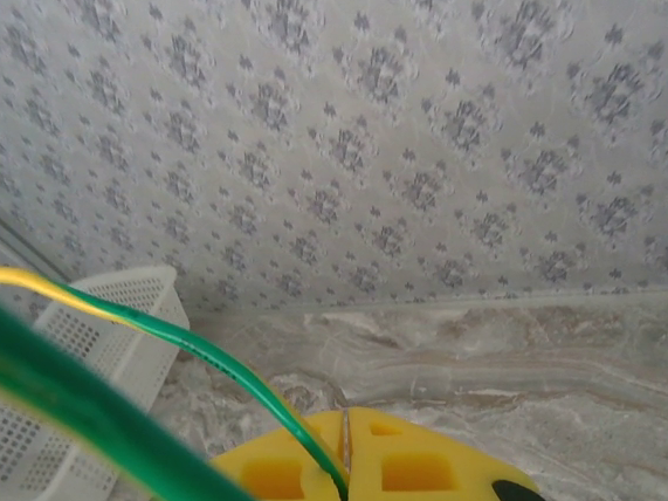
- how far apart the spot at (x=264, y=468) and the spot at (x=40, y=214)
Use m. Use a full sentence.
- Going straight from the spot at (x=264, y=468) to the spot at (x=40, y=214) covers 0.765 m.
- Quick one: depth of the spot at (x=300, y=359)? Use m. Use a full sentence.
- Along the camera's viewing axis, the spot at (x=300, y=359) is 0.596 m out.
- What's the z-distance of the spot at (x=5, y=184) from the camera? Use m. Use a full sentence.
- From the viewpoint of this photo, the spot at (x=5, y=184) is 0.662 m away.
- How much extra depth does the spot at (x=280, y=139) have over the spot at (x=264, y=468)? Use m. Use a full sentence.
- The range offset of the spot at (x=280, y=139) beyond the spot at (x=264, y=468) is 0.400 m.
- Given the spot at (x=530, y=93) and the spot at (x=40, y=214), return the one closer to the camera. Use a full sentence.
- Looking at the spot at (x=530, y=93) and the spot at (x=40, y=214), the camera sits closer to the spot at (x=530, y=93).
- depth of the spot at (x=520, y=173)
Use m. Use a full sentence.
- The spot at (x=520, y=173) appears at a camera distance of 0.426 m.
